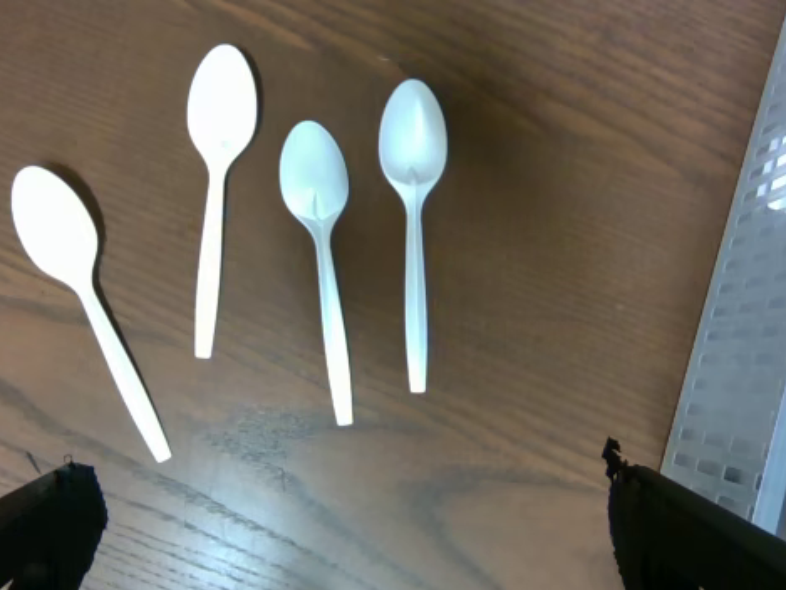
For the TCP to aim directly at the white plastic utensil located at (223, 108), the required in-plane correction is 6.9 cm left and 3.7 cm up.
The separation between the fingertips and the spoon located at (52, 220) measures 25.8 cm.
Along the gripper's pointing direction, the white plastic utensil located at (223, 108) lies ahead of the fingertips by 24.2 cm.
